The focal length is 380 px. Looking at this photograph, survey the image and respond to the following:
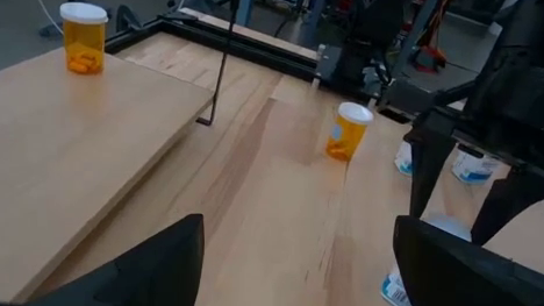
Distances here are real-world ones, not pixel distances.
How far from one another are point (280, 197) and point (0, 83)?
0.30 meters

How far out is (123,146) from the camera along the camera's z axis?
0.34m

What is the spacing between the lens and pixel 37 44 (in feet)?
7.63

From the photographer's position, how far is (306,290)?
1.048 feet

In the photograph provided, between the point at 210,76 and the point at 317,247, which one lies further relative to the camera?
the point at 210,76

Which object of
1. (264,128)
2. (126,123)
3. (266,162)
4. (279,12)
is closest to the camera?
(126,123)

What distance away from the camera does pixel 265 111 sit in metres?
0.57

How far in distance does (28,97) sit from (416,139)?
0.36 meters

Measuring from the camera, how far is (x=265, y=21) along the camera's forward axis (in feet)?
10.94

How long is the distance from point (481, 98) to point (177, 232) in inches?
10.81

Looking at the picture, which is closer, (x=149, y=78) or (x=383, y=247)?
(x=383, y=247)

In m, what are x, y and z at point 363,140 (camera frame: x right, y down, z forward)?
(0.138, -0.019, 0.573)

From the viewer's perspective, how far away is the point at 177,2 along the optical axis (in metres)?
3.39

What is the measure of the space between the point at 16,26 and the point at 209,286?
284.0 cm

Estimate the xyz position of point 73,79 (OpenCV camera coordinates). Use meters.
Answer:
(-0.216, -0.080, 0.413)

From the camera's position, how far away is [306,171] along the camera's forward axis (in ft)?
1.53

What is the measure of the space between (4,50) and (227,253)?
2.47 m

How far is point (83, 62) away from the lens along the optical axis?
0.42m

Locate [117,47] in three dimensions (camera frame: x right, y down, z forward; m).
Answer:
(-0.244, -0.167, 0.602)

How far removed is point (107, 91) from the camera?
41.1 centimetres

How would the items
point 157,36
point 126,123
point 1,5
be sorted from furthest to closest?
1. point 1,5
2. point 157,36
3. point 126,123

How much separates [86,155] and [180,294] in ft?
0.90

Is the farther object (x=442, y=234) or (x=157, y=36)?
(x=157, y=36)
